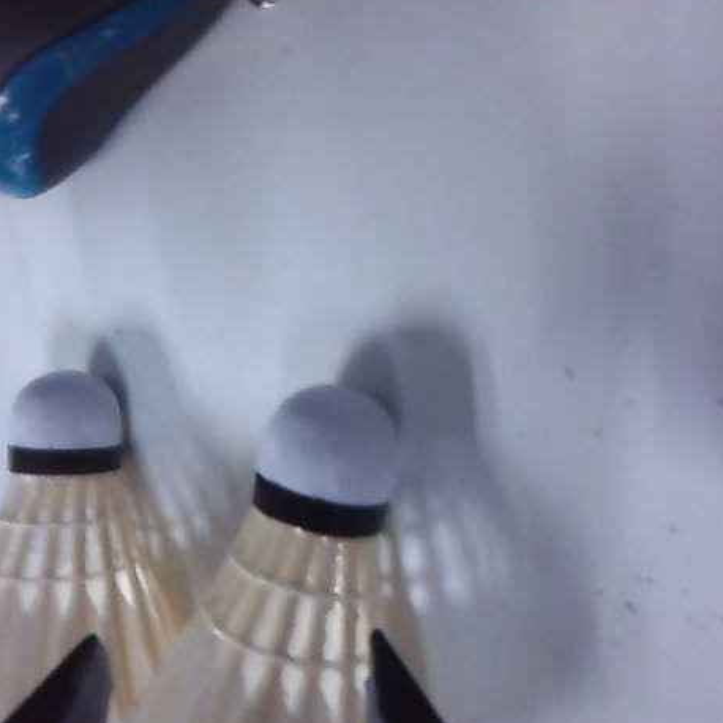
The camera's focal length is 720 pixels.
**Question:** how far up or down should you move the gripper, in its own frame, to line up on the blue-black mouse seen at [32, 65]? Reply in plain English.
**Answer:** In the tool frame, the blue-black mouse seen at [32, 65]'s up/down displacement from the approach line is 5.9 centimeters up.

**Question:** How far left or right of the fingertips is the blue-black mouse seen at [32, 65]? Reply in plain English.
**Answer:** Compared with the fingertips, the blue-black mouse seen at [32, 65] sits off to the side by 4.4 centimeters to the left.

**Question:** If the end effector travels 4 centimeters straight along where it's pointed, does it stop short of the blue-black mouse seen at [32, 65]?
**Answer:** Yes

